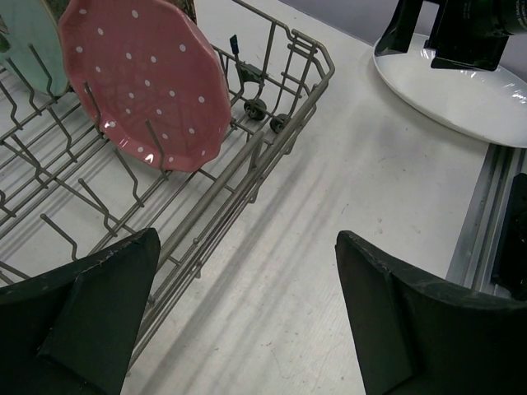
Assuming the fingertips can cover 24 cm in a straight line, is the rack at [76, 195] close enough for them to reach? Answer yes or no. No
Does the pink dotted plate at [149, 66] have to be shifted right or left in the frame to come in line with the gripper? Right
Does the mint-green plate at [30, 22] fall outside a 10 cm radius around the gripper's fingertips? Answer yes or no. Yes
Is the pink dotted plate at [149, 66] down or up from the rack at [76, 195] as it appears in the image? Up
